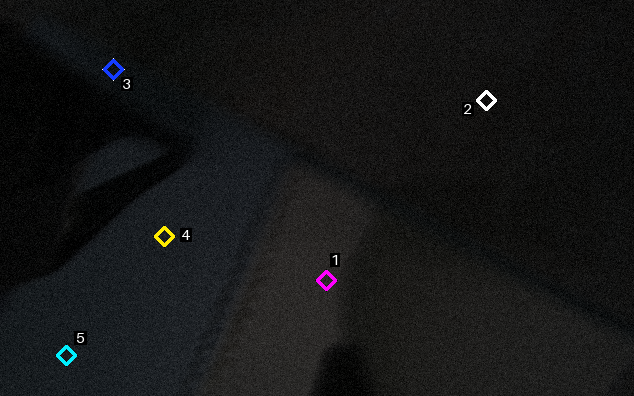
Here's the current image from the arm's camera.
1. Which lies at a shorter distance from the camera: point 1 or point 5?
point 1
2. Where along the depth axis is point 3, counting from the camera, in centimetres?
17 centimeters
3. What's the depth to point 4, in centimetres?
17 centimeters
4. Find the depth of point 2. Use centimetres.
14 centimeters
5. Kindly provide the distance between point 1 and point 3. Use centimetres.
16 centimeters
